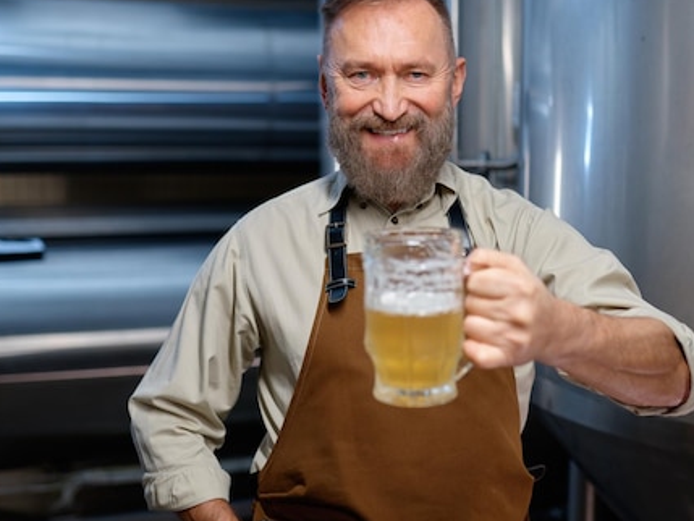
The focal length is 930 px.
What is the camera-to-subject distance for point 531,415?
9.50 feet

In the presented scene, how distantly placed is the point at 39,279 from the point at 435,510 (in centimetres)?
220

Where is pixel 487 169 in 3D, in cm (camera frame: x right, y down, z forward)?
(35, -23, 232)

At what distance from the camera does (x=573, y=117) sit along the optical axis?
179cm

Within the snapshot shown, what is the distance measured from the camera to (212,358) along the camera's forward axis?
51.6 inches

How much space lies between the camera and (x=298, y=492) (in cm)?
123

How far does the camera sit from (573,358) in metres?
0.93

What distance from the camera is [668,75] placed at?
159 cm

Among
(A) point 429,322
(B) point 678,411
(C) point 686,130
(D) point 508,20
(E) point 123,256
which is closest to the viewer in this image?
(A) point 429,322

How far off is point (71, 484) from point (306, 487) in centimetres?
221

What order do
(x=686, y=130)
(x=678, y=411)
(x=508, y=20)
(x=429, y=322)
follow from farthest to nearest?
(x=508, y=20)
(x=686, y=130)
(x=678, y=411)
(x=429, y=322)

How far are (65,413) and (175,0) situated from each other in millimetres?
2238

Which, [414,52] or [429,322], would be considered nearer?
[429,322]

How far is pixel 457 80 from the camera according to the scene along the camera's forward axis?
1313mm

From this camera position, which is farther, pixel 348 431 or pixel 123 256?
pixel 123 256

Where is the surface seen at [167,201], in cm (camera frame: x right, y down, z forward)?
(-80, -26, 416)

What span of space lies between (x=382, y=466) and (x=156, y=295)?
2.00 m

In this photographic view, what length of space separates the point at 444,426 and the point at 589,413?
0.74 m

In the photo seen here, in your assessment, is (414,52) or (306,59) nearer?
(414,52)

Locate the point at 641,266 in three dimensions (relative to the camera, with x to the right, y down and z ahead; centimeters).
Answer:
(53, 1, 166)

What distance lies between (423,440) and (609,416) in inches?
28.6

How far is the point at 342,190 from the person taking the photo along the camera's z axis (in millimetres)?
1308

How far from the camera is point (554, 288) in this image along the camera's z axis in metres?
1.18
